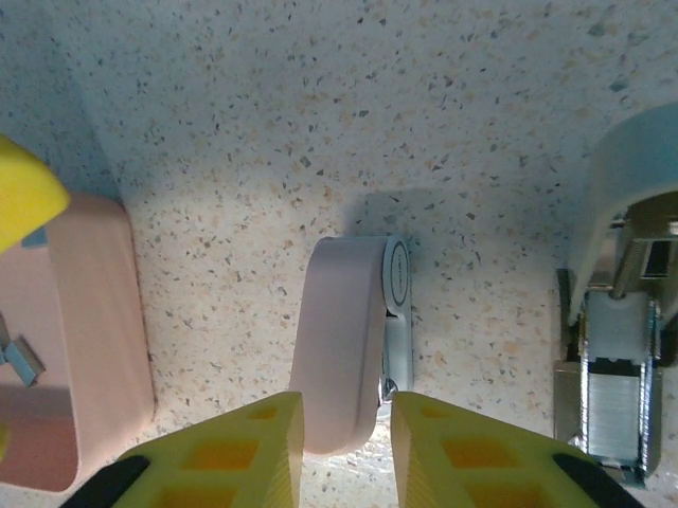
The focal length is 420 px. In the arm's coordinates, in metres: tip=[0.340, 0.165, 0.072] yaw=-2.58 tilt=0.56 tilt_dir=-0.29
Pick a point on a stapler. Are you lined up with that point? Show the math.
Stapler: at (344, 339)
Going straight down, the gripper lands at: (384, 372)
Error right in the picture ≈ -0.011 m
Error up in the picture ≈ 0.011 m
Picture right, in the arm's axes = (cos(yaw), sin(yaw)) = (cos(-2.58), sin(-2.58)) = (-0.846, -0.533)
Picture up, in the arm's axes = (-sin(yaw), cos(yaw)) = (0.533, -0.846)
Move = error right × picture right + error up × picture up = -0.011 × (-0.846, -0.533) + 0.011 × (0.533, -0.846) = (0.015, -0.003) m
New position = tip + move = (0.340, 0.165) + (0.015, -0.003) = (0.355, 0.162) m
Length of the move = √(0.015² + (-0.003)²) = 0.015 m
Lined up (within 0.02 m)? 0.015 < 0.02, so yes
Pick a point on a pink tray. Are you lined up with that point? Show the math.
Pink tray: at (96, 339)
Going straight down, the gripper lands at: (384, 372)
Error right in the picture ≈ -0.124 m
Error up in the picture ≈ -0.001 m
Picture right, in the arm's axes = (cos(yaw), sin(yaw)) = (cos(-2.58), sin(-2.58)) = (-0.846, -0.533)
Picture up, in the arm's axes = (-sin(yaw), cos(yaw)) = (0.533, -0.846)
Move = error right × picture right + error up × picture up = -0.124 × (-0.846, -0.533) + (-0.001) × (0.533, -0.846) = (0.104, 0.067) m
New position = tip + move = (0.340, 0.165) + (0.104, 0.067) = (0.444, 0.232) m
Length of the move = √(0.104² + 0.067²) = 0.124 m
Lined up (within 0.02 m)? 0.124 ≥ 0.02, so no
